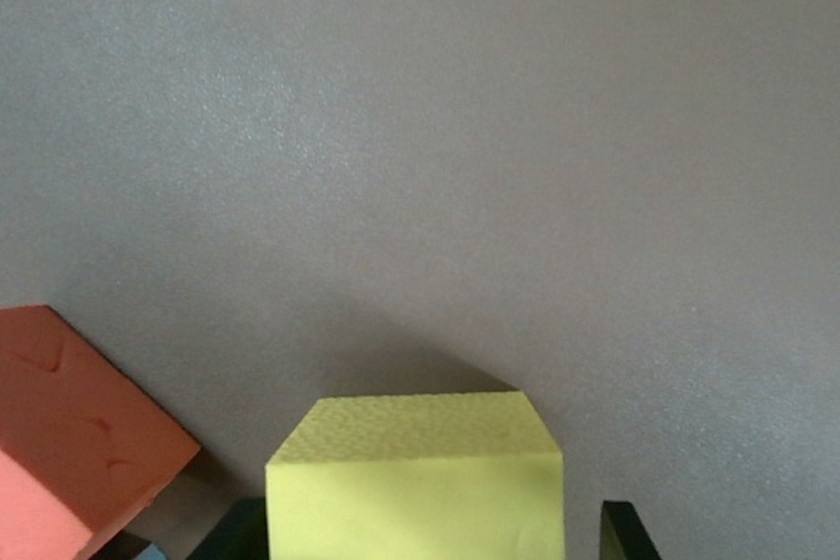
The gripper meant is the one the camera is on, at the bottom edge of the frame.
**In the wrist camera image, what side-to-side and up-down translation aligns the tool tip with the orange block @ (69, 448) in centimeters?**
Left 8.1cm, then up 3.3cm

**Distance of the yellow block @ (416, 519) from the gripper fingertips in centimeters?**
4.4cm

